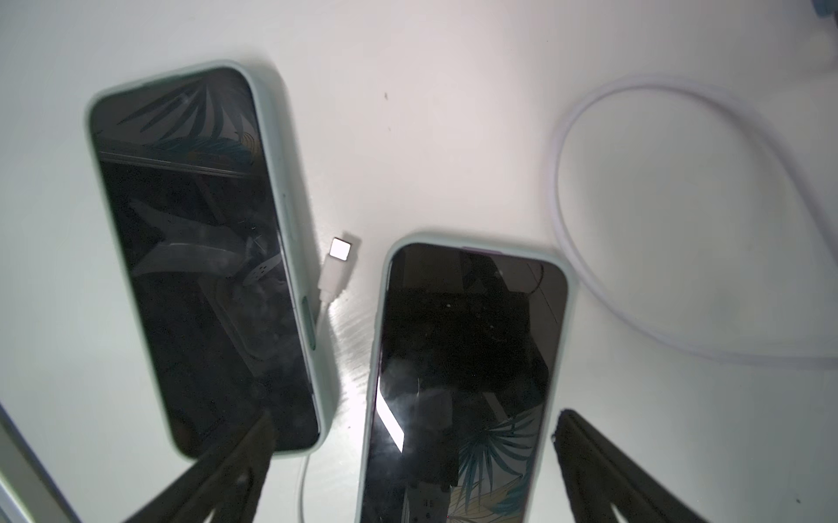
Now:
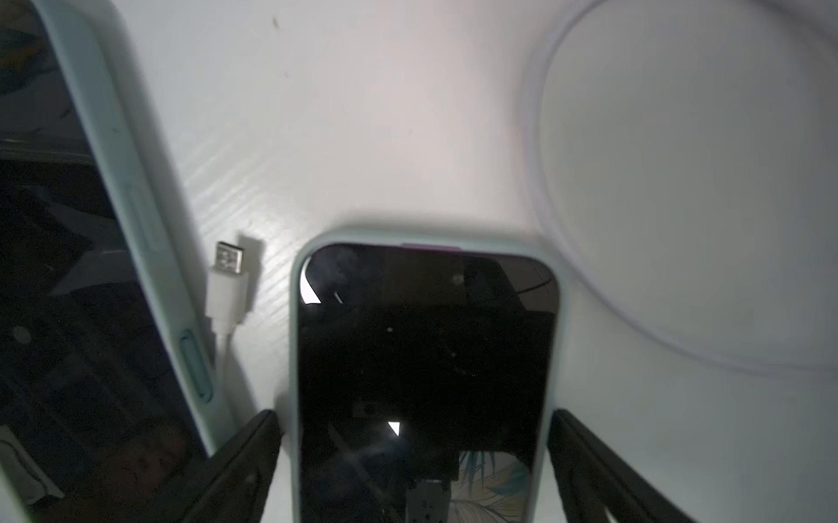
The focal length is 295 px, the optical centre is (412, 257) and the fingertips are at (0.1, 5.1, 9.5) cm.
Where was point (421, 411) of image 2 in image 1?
[466, 367]
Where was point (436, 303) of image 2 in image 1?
[476, 292]
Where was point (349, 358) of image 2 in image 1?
[418, 325]
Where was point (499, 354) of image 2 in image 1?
[522, 328]
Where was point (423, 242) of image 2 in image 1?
[476, 247]
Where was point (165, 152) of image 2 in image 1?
[301, 173]
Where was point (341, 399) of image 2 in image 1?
[409, 354]
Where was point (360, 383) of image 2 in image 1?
[424, 344]
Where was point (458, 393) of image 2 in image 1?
[492, 355]
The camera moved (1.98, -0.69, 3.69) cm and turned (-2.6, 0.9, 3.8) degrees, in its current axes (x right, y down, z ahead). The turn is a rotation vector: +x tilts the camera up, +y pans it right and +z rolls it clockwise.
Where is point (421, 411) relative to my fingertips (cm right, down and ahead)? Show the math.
Match in image 1: (466, 367)
Lens distortion: small
Corrected for the turn = (466, 367) rotated by (2.6, -0.9, -3.8) degrees = (467, 348)
Disparity in y = 348 - 411 = -63 px
Pixels from centre = 348 - 257 = 91 px
Depth = (focal length * move down - pixels from centre * move ahead) / disparity = (295 * (-0.69) - 91 * 3.69) / (-63) = (-203.55 - 335.79) / (-63) = -539.34 / (-63) = 8.6 cm
Right of the camera ~ 0.3 cm
Down from the camera ~ 4.2 cm
Offset = (right, down, depth) - fingertips = (0.3, 4.2, 8.6) - (0.1, 5.1, 9.5) = (0.2, -0.9, -0.9) cm
Would closing now pinch that exact spot? maybe
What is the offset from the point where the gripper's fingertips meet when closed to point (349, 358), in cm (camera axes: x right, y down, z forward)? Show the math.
Match in image 1: (418, 325)
Lens distortion: small
Corrected for the turn = (418, 325) rotated by (2.6, -0.9, -3.8) degrees = (417, 311)
Disparity in x = 417 - 349 = 68 px
Pixels from centre = 417 - 412 = 5 px
Depth = (focal length * move right - pixels from centre * move ahead) / disparity = (295 * 1.98 - 5 * 3.69) / 68 = (584.1 - 18.45) / 68 = 565.65 / 68 = 8.3 cm
Right of the camera = (x - centre x) * depth / focal length = (349 - 412) * 8.3 / 295 = -1.8 cm
Down from the camera = (y - centre y) * depth / focal length = (358 - 257) * 8.3 / 295 = 2.8 cm
Offset = (right, down, depth) - fingertips = (-1.8, 2.8, 8.3) - (0.1, 5.1, 9.5) = (-1.9, -2.3, -1.2) cm
Would closing now pinch that exact spot? no
